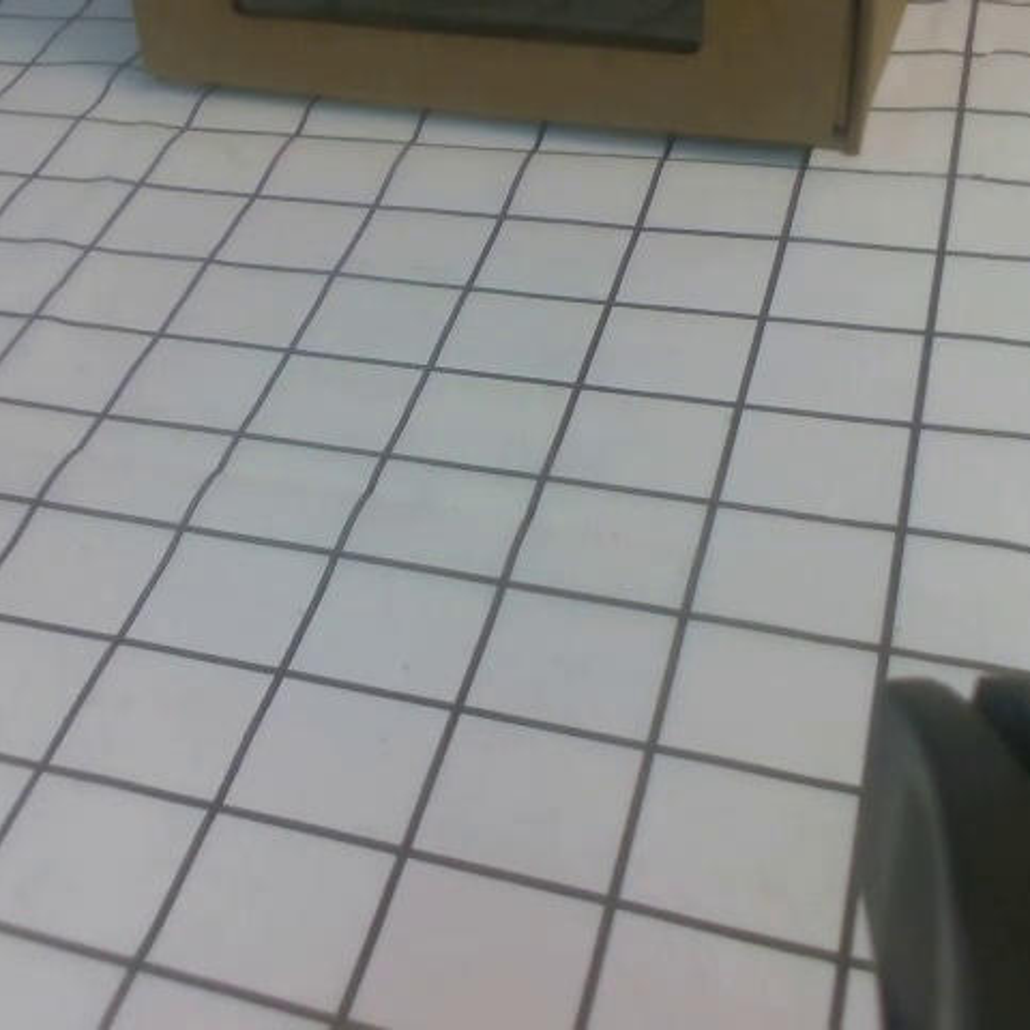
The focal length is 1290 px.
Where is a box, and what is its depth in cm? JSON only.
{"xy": [743, 69], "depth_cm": 43.9}
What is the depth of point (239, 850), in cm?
29.9
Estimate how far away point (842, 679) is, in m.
0.313
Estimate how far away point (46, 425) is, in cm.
40.8
